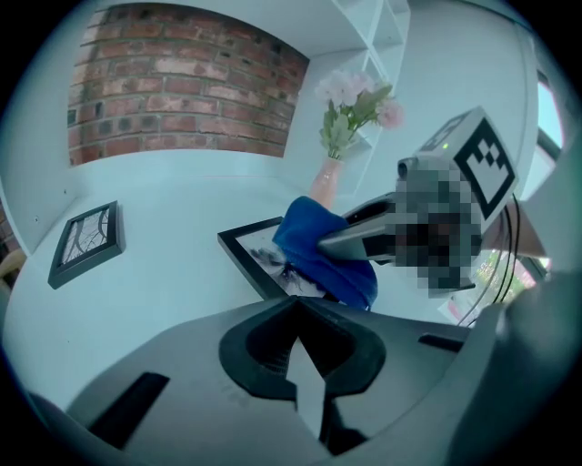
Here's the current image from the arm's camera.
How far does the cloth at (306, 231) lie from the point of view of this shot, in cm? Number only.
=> 14.2
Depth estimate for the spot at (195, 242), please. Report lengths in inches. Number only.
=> 6.0
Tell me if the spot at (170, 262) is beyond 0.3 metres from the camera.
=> No.
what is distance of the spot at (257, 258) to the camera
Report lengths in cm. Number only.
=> 14.7
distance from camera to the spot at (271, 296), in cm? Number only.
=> 11.7
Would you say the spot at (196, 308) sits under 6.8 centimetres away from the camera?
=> No.
